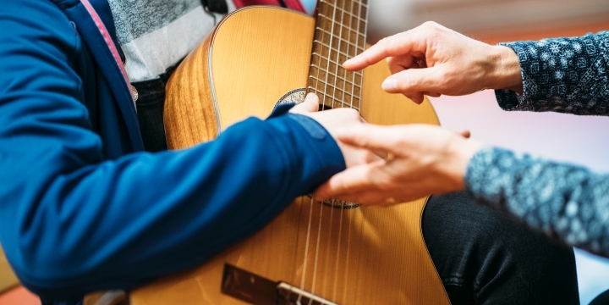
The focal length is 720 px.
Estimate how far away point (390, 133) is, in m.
0.592
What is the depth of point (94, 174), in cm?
53.7
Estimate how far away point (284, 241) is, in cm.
62.5
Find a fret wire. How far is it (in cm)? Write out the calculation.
Location: (341, 79)
Edge pixels: (309, 76), (360, 86)
Size in the image = sqrt((360 - 309)**2 + (86 - 76)**2) = 52 px
True size ~ 5.7 cm
Depth = focal length * true size / size in the image = 720 * 5.7 / 52 = 78.9 cm
